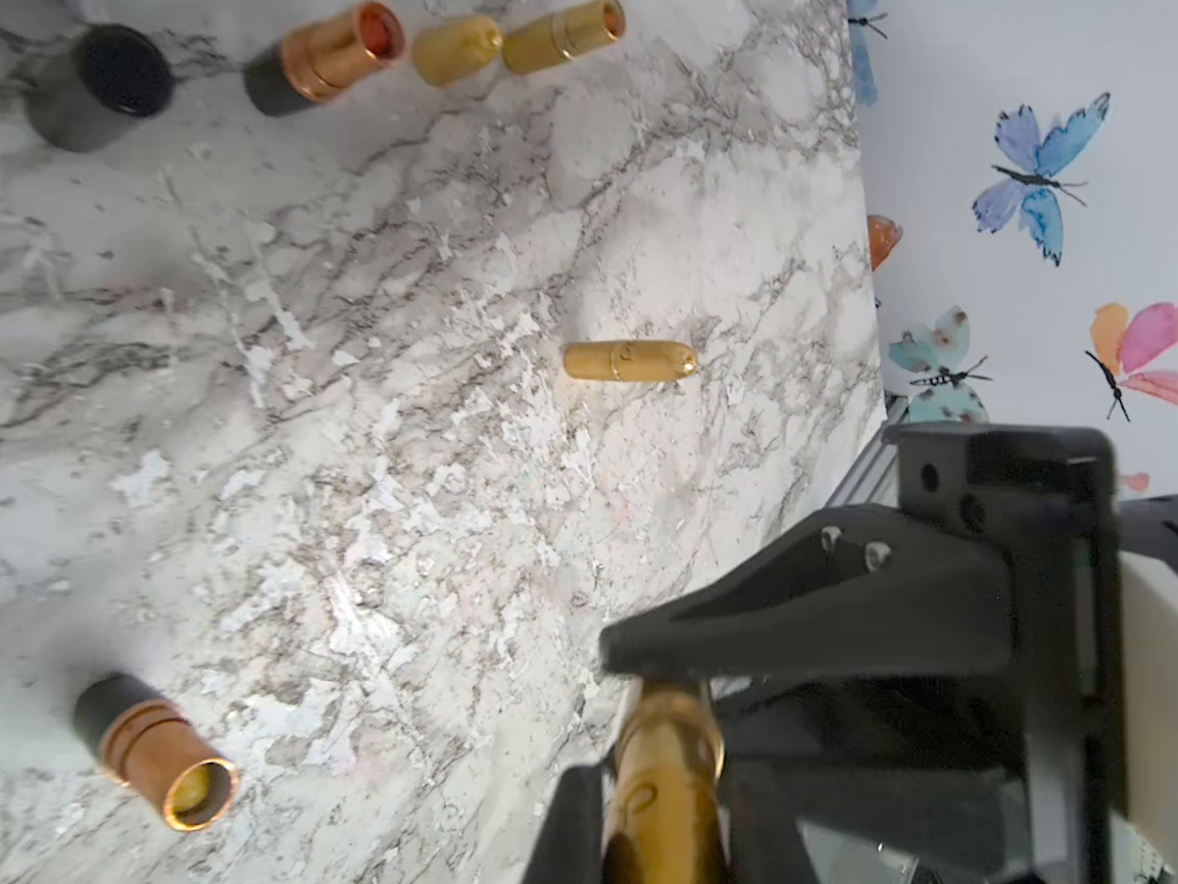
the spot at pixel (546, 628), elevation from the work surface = 0.0cm
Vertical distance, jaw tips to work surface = 18.9cm
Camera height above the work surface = 24.4cm
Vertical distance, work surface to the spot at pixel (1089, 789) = 23.5cm
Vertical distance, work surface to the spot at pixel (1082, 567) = 23.2cm
